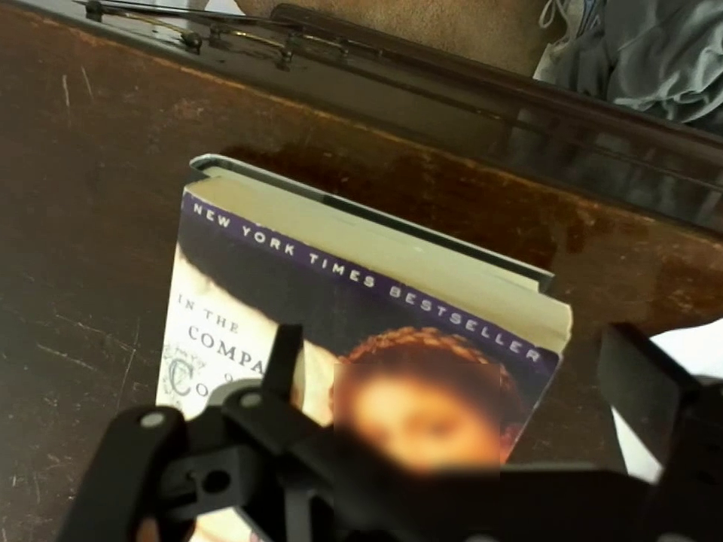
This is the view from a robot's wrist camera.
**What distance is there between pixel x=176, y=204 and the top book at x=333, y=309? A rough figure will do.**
around 107 mm

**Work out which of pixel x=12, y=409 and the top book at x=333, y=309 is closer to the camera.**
the top book at x=333, y=309

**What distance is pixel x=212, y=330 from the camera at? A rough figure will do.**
around 201 mm

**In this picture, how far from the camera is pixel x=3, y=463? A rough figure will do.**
around 353 mm

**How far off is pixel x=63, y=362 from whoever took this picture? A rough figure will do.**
around 303 mm

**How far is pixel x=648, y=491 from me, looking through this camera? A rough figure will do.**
around 87 mm

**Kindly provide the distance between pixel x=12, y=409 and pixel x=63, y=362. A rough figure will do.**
around 64 mm

